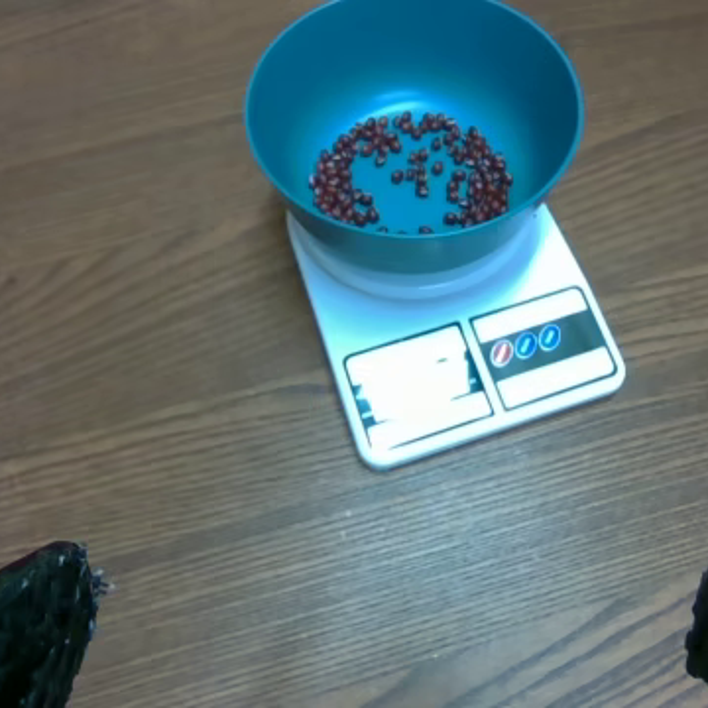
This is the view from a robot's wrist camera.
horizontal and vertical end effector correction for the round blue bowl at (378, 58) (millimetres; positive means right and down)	[-16, -64]
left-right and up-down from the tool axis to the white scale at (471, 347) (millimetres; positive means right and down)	[36, 78]
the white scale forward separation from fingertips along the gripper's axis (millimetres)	245
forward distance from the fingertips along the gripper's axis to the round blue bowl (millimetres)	340
